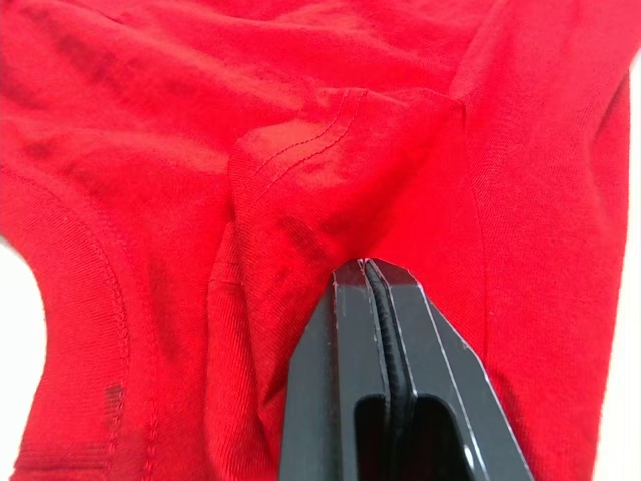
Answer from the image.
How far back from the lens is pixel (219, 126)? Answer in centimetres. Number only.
12.3
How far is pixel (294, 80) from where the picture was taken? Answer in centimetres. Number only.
13.2
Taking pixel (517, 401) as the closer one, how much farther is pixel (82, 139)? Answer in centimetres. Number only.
5.4
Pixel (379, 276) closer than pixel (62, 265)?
yes
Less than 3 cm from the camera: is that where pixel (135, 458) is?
no
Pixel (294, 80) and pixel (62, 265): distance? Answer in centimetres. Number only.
8.8
